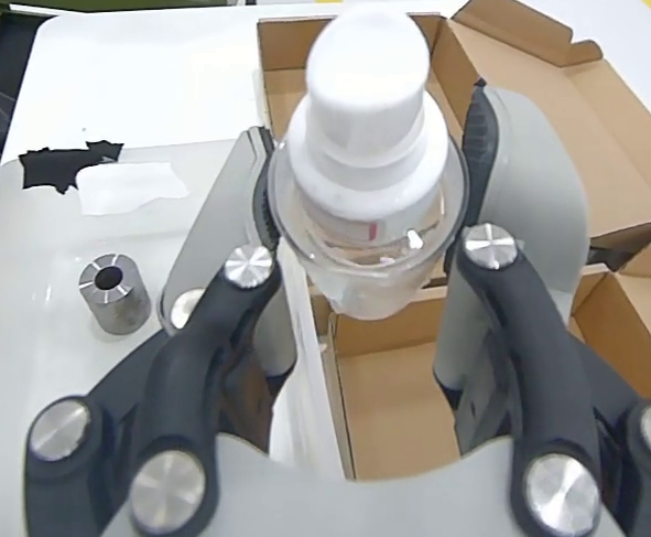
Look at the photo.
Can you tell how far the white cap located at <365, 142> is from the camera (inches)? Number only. 3.1
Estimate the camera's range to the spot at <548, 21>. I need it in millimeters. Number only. 572
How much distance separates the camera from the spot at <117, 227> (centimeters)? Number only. 44.9
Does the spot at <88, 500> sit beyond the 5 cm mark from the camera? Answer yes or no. yes
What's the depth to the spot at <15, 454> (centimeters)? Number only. 38.4
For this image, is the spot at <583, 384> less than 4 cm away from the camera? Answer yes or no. no
